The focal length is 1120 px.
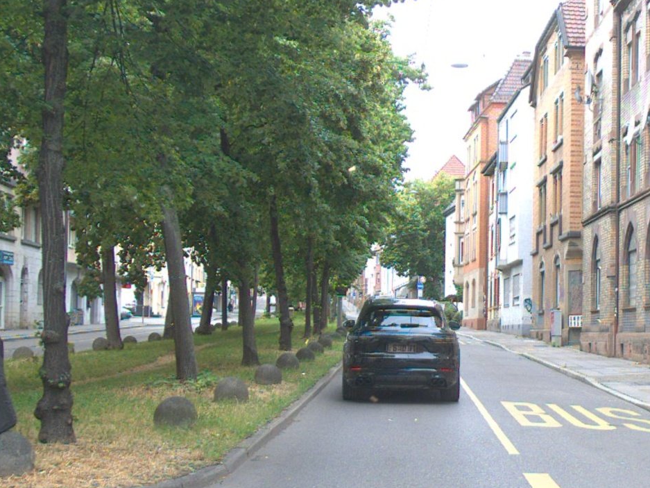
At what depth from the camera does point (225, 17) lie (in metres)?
10.4

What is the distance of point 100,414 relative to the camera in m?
13.3

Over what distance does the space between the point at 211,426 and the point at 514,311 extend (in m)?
48.3

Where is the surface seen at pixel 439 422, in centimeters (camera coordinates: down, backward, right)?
(232, -1519, 156)

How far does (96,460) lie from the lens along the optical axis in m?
9.88

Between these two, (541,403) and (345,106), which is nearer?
(541,403)

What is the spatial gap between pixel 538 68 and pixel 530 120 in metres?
4.76

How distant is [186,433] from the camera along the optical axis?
12.1m

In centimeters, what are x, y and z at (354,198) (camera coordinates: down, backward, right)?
(-109, -2813, 73)

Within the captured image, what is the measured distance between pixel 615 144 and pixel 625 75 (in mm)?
2093

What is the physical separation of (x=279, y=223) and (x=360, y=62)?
1085cm

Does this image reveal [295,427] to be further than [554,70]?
No

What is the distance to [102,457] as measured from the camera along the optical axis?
10147 mm

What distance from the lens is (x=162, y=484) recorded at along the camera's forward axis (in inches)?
362

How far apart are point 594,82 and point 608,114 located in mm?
3173

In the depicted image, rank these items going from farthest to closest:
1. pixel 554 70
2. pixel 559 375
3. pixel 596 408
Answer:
pixel 554 70
pixel 559 375
pixel 596 408

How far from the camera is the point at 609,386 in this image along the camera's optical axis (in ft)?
75.1

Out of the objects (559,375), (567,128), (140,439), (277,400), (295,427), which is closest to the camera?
(140,439)

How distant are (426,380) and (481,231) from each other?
6036 cm

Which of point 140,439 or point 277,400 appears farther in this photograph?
point 277,400

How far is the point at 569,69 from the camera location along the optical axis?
4467cm

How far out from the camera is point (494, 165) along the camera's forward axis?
6972 cm

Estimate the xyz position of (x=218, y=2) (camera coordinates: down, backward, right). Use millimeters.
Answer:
(-1881, -9479, -856)
